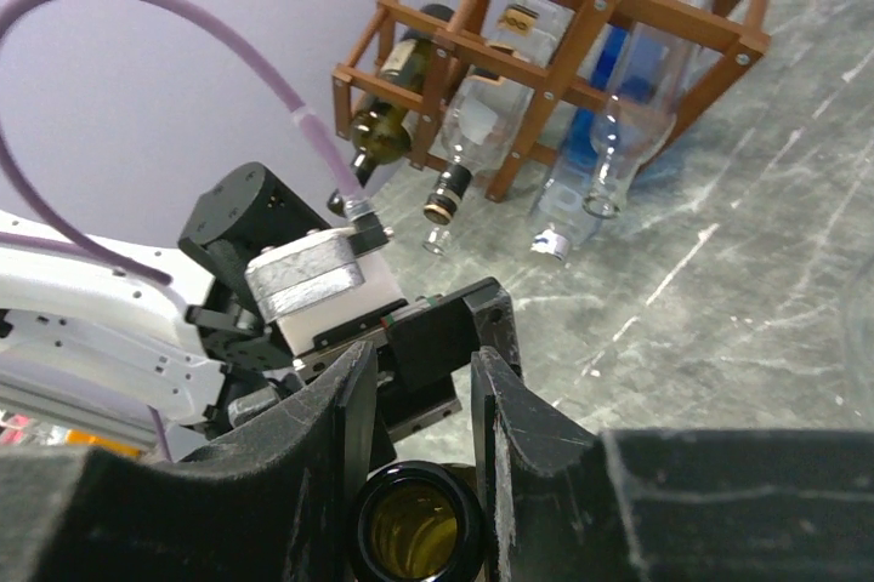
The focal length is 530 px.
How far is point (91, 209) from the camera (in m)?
0.69
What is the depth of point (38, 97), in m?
0.61
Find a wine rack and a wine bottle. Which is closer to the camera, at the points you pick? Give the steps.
Wine rack: pixel (739, 39), depth ≈ 34.9 cm
Wine bottle: pixel (418, 518), depth ≈ 11.3 cm
Comparison: 11.3 < 34.9
Closer: wine bottle
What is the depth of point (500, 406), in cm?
9.7
